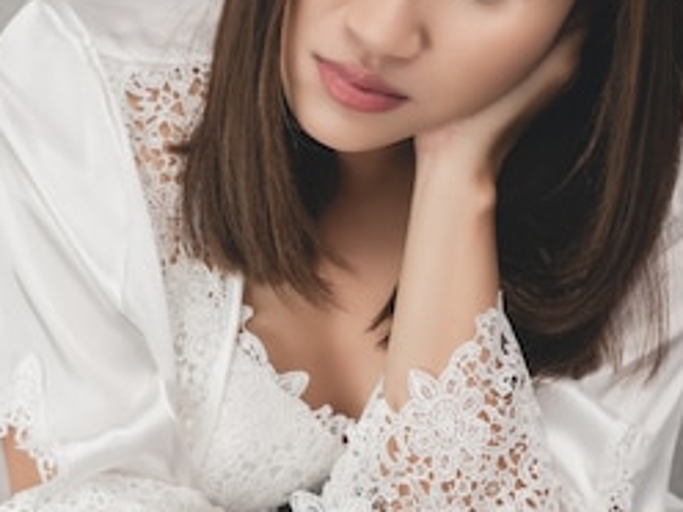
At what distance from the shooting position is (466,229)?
1.72 m

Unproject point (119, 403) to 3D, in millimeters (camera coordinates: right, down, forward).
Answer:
(-164, 109, 1646)

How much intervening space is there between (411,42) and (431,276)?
0.80 feet

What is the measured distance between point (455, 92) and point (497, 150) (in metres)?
0.13

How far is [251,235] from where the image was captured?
169 centimetres

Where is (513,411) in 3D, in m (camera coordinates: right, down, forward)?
(0.13, 0.12, 1.73)

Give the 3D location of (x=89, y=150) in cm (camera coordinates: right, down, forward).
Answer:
(-19, -8, 169)

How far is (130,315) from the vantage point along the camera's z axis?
5.42 ft

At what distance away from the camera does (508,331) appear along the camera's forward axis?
1.73 metres

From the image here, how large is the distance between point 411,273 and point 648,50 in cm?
25

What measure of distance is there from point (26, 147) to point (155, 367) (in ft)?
0.64

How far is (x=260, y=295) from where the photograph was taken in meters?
1.76

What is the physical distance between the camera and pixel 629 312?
1788mm

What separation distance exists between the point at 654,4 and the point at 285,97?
27cm

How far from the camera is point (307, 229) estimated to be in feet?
5.70

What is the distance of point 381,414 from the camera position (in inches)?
66.9

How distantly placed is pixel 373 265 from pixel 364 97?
30 cm

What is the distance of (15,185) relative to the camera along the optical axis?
1685 mm
